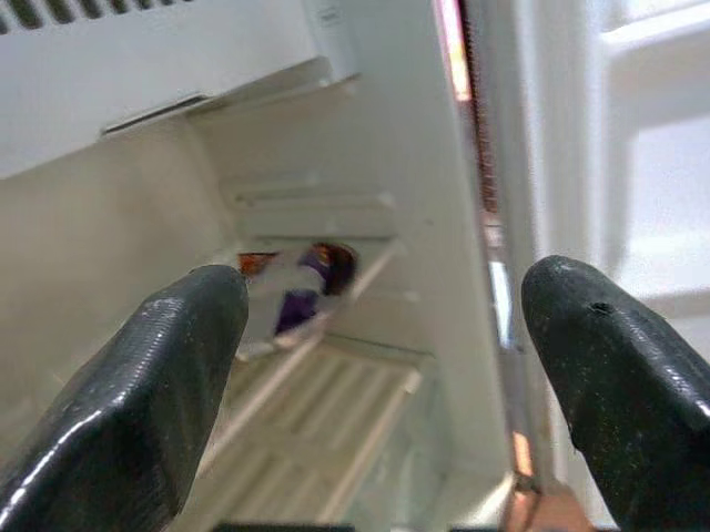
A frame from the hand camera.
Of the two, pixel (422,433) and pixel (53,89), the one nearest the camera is pixel (53,89).
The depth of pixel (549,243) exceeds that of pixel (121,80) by 14.5cm.
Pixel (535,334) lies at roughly 9.6cm from the camera.
